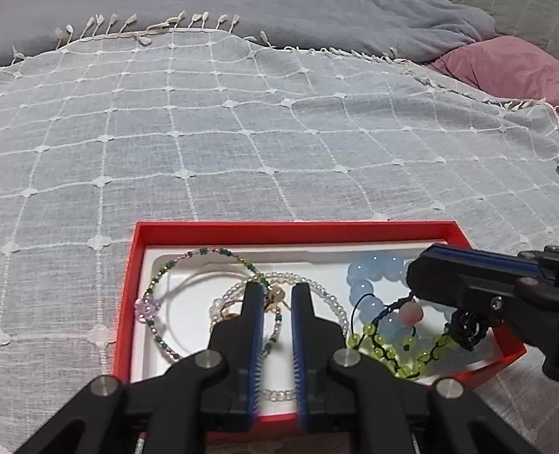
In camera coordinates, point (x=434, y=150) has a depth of 14.8 in.
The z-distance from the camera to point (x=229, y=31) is 22.6 in.
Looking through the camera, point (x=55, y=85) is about 15.2 in away.
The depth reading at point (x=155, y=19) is 20.7 in.
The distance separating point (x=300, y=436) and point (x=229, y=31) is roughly 25.9 in.
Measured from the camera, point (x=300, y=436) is 5.4 in away.
